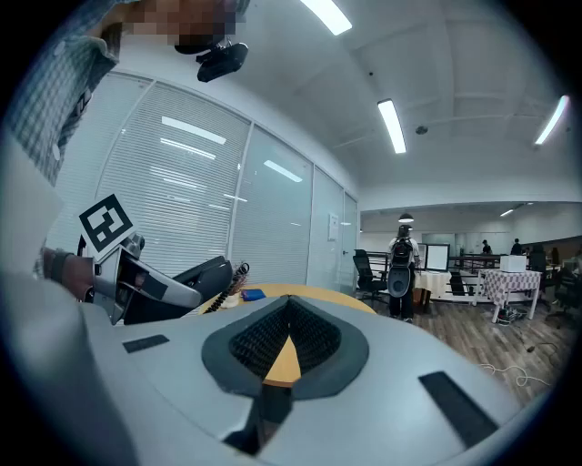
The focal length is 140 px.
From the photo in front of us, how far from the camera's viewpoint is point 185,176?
2.740 ft

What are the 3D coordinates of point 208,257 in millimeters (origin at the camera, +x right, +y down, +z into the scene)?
(-639, 207, 961)

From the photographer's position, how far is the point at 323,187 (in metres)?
2.119

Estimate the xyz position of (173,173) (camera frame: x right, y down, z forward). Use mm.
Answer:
(-851, -411, 767)

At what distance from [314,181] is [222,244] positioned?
4.993ft

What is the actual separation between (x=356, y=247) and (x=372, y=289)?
119.9 cm

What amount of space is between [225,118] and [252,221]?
1.034m

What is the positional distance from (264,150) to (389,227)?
596.7 cm

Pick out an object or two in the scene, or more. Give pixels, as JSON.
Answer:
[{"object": "backpack", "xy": [402, 272]}]

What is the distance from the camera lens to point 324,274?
209.3cm

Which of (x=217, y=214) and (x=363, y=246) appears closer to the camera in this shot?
(x=217, y=214)

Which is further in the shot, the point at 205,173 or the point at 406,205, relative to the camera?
the point at 406,205

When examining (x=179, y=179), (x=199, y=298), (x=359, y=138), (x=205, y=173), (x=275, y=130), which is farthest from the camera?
(x=359, y=138)

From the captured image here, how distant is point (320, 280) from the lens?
202.3 centimetres

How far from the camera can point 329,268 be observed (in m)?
2.218

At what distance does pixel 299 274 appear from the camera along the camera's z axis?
1696 mm

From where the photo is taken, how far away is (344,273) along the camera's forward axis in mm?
2637

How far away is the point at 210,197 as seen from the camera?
3.204 ft
